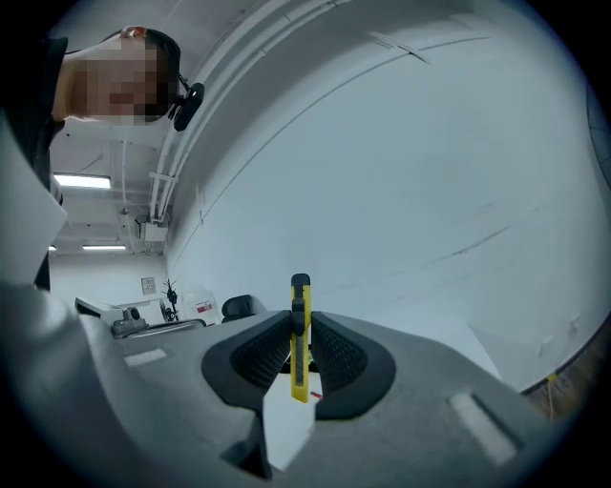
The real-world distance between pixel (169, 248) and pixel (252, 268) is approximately 3.881m.
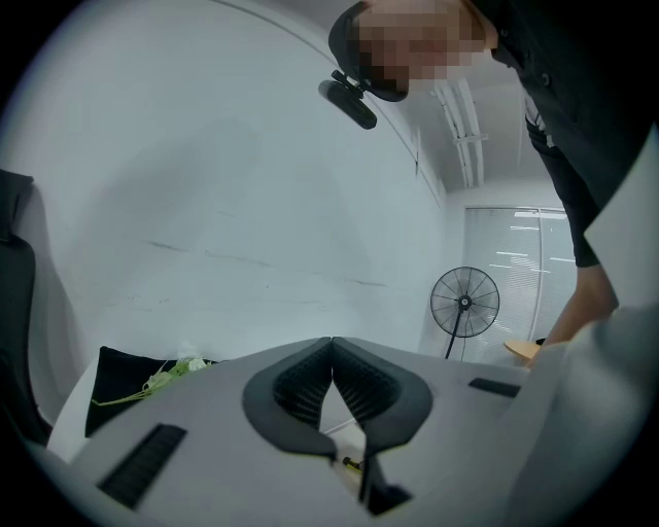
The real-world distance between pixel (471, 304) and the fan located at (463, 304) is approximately 0.079m.
